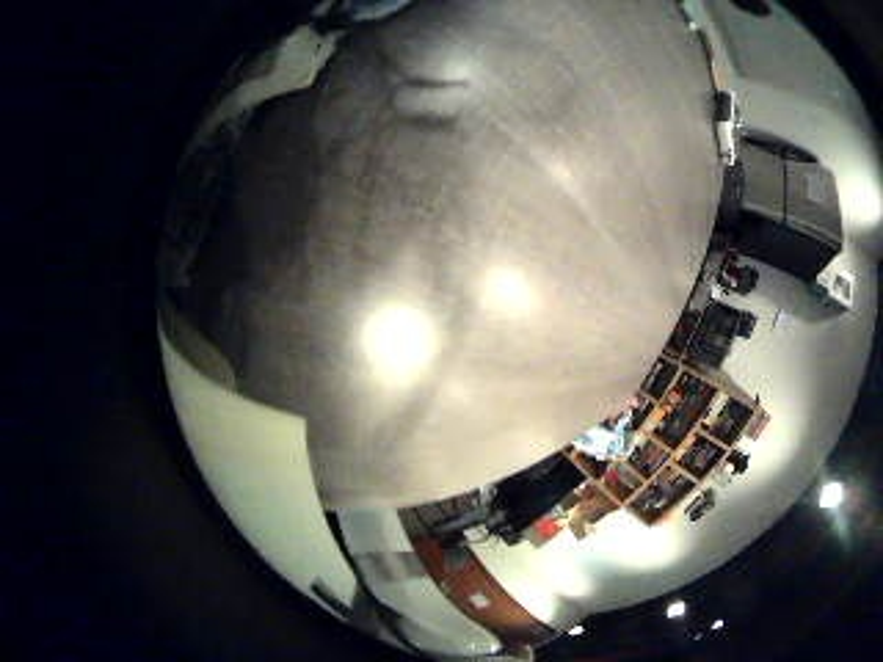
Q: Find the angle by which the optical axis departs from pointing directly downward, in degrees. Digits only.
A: 34
